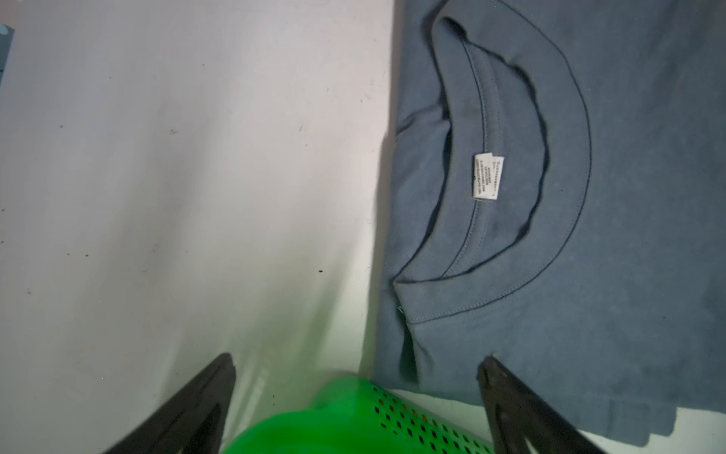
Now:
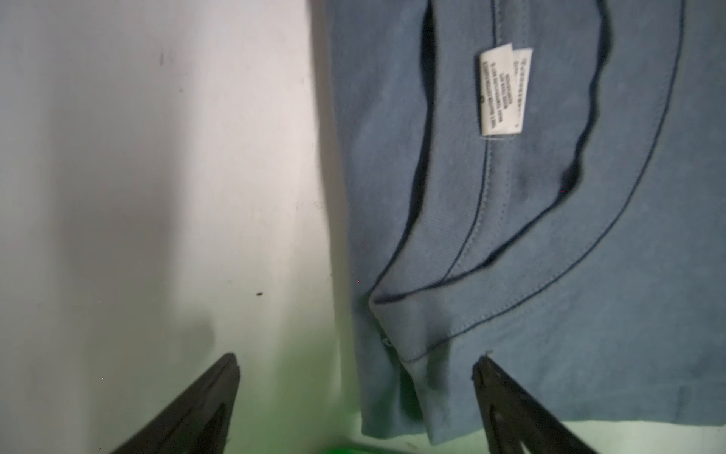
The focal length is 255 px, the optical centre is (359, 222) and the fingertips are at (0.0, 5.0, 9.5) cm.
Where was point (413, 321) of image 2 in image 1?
[418, 299]
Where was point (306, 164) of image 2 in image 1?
[367, 196]
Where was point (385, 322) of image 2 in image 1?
[401, 295]
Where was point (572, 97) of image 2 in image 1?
[527, 185]
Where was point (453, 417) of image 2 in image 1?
[436, 370]
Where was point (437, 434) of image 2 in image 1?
[423, 381]
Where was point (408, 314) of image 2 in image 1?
[416, 294]
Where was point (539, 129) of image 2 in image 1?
[507, 199]
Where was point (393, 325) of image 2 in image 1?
[406, 298]
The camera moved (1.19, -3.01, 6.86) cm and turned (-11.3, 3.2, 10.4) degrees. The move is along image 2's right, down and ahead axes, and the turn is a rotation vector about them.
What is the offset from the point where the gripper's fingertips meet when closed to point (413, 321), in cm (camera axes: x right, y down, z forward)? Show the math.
In image 1: (418, 299)
Lens distortion: small
Corrected for the turn = (418, 299) rotated by (11.3, -3.2, -10.4) degrees = (409, 236)
Parallax in y = 236 - 321 = -85 px
Pixels from centre = 236 - 222 = 14 px
Depth = (focal length * move down - pixels from centre * move ahead) / parallax = (255 * (-3.01) - 14 * 6.86) / (-85) = (-767.55 - 96.04) / (-85) = -863.59 / (-85) = 10.2 cm
Right of the camera: about 2.2 cm
Down from the camera: about 3.7 cm
From the fingertips = (right, down, depth) - fingertips = (2.2, 3.7, 10.2) - (0.0, 5.0, 9.5) = (2.2, -1.3, 0.7) cm
Between the fingers? maybe
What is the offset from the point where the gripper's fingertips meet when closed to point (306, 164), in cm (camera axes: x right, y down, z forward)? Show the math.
In image 1: (367, 196)
Lens distortion: small
Corrected for the turn = (367, 196) rotated by (11.3, -3.2, -10.4) degrees = (343, 144)
Parallax in x = 343 - 306 = 37 px
Pixels from centre = 343 - 359 = -16 px
Depth = (focal length * move right - pixels from centre * move ahead) / parallax = (255 * 1.19 - (-16) * 6.86) / 37 = (303.45 - (-109.76)) / 37 = 413.21 / 37 = 11.2 cm
Right of the camera: about -2.3 cm
Down from the camera: about -2.4 cm
From the fingertips = (right, down, depth) - fingertips = (-2.3, -2.4, 11.2) - (0.0, 5.0, 9.5) = (-2.3, -7.4, 1.7) cm
Between the fingers? no
